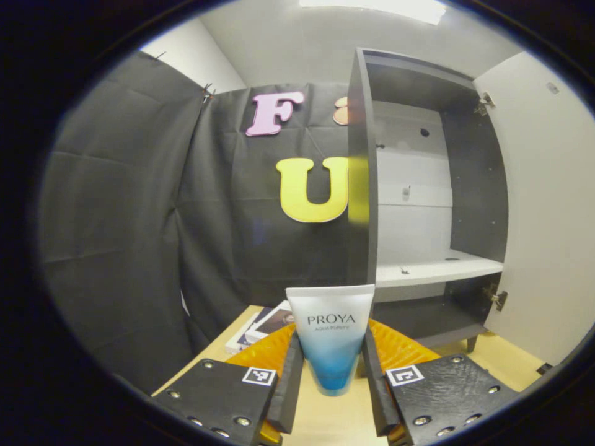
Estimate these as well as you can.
d(the cabinet at (431, 185), the point at (173, 293)) = 1185 mm
the white-and-blue tube at (332, 337) observed depth = 100 mm
distance from the point at (380, 253) to the point at (397, 181) = 288 mm
the point at (375, 99) distance to camera = 584 mm
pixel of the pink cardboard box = not found
